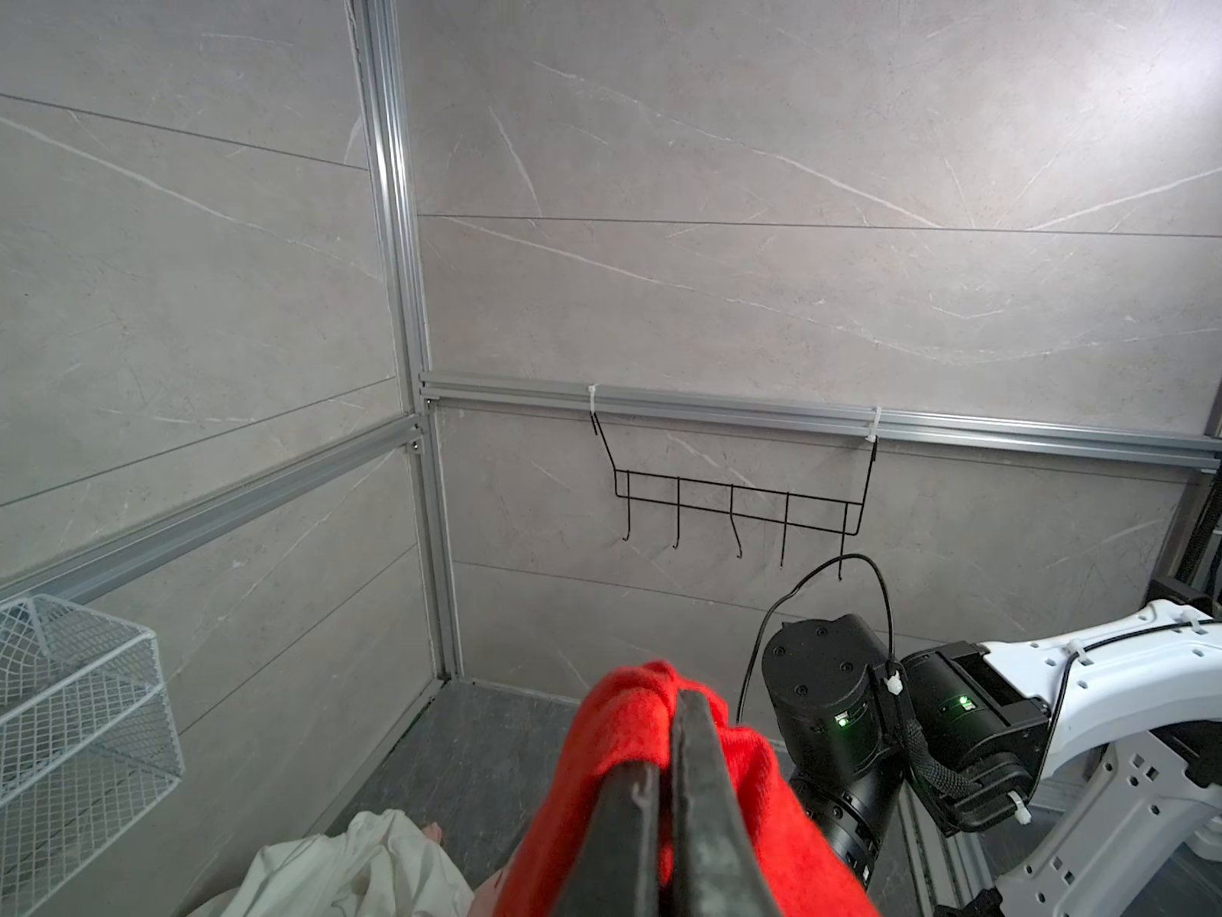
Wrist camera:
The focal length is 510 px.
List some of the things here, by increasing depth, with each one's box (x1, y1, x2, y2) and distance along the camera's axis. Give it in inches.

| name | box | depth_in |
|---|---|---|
| white cloth | [190, 810, 474, 917] | 20.4 |
| black wire hook rack | [590, 411, 879, 567] | 27.0 |

